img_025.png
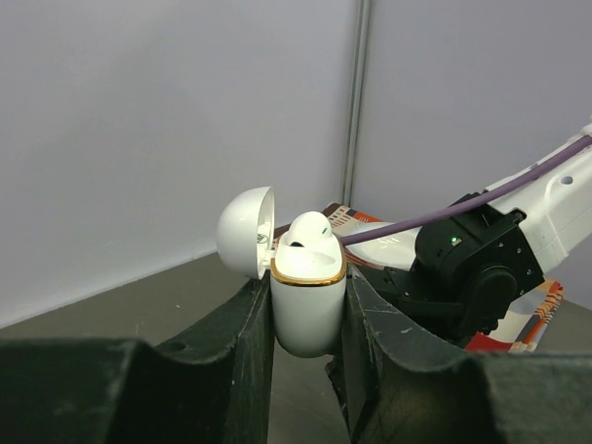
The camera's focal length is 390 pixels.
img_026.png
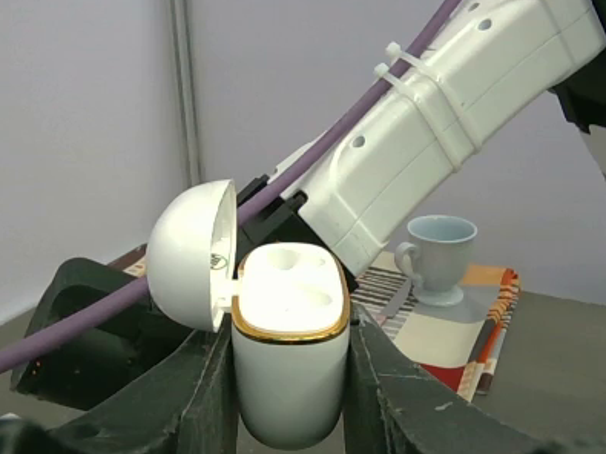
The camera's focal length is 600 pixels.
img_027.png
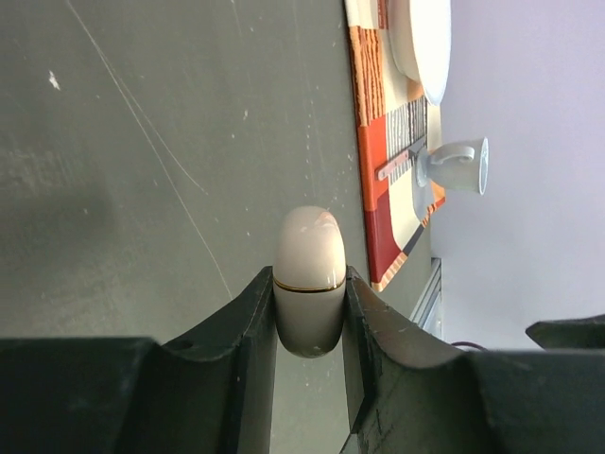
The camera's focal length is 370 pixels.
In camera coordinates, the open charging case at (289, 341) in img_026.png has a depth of 0.105 m.
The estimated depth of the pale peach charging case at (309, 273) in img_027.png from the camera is 0.109 m.
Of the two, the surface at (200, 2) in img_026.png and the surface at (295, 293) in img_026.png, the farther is the surface at (200, 2) in img_026.png.
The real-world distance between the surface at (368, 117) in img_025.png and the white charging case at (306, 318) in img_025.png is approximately 0.962 m.
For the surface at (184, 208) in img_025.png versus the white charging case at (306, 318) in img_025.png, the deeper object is the surface at (184, 208) in img_025.png.
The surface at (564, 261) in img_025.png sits 0.739 m from the camera.
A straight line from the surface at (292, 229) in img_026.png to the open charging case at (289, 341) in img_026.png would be 0.183 m long.
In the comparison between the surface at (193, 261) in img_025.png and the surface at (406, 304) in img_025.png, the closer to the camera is the surface at (406, 304) in img_025.png.
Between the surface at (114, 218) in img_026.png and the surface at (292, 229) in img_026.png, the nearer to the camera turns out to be the surface at (292, 229) in img_026.png.
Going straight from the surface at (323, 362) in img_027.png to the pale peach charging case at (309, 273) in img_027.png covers 0.278 m.
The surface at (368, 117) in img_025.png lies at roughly 1.002 m from the camera.
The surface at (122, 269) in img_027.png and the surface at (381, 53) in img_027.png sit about 0.369 m from each other.
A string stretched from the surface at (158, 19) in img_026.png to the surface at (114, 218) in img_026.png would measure 0.327 m.
